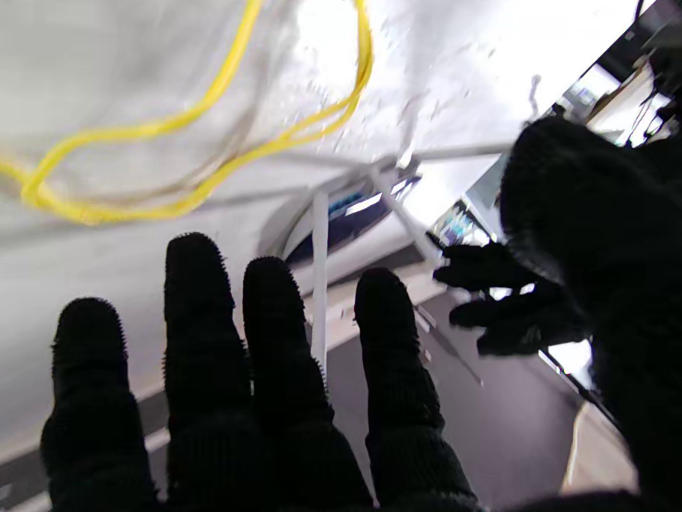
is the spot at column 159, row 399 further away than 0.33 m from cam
yes
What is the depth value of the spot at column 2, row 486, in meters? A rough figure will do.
0.38 m
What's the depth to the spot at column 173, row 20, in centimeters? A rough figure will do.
16 cm
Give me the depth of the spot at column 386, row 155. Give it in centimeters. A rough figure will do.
43 cm
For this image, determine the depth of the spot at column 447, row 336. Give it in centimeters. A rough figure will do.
92 cm
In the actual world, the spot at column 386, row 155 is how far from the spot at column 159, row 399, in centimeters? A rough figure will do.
40 cm
